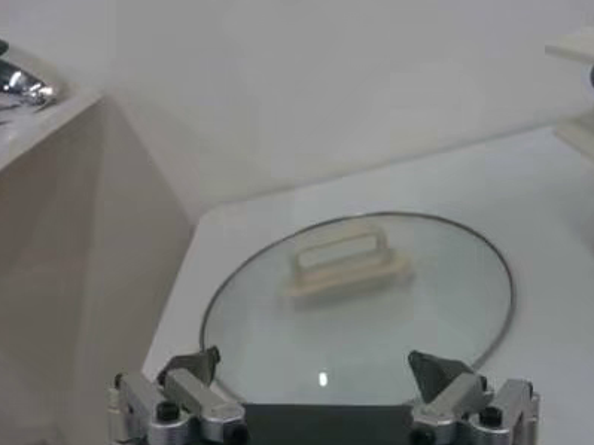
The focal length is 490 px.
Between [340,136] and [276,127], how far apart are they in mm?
86

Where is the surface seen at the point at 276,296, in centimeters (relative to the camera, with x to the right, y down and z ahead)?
(-2.1, 7.4, 48.3)

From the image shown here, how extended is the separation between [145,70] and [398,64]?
31.6 cm

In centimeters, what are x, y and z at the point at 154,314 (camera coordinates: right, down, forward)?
(-23.6, 15.2, 80.3)

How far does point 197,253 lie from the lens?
1.977ft

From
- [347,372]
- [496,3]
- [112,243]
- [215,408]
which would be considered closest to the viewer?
[215,408]

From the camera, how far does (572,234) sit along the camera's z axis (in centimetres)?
44.0

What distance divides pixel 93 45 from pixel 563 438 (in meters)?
0.628

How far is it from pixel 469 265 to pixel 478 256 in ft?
0.048

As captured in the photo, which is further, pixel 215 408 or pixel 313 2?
pixel 313 2

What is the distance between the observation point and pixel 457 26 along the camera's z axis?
586 millimetres

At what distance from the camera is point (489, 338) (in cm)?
36.8

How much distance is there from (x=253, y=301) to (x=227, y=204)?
0.798ft

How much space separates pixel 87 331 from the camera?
82.6 cm

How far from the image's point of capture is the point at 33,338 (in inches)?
32.94

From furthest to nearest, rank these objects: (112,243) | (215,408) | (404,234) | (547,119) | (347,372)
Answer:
(112,243), (547,119), (404,234), (347,372), (215,408)

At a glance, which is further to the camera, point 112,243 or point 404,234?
point 112,243

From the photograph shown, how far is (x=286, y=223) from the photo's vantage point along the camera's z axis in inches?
23.78

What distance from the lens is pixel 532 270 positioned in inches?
16.40

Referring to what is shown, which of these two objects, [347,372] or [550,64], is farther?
[550,64]

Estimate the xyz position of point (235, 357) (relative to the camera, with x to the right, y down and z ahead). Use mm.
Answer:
(-53, 118, 425)

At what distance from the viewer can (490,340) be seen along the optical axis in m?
0.366

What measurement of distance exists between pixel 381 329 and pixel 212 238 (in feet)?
0.959
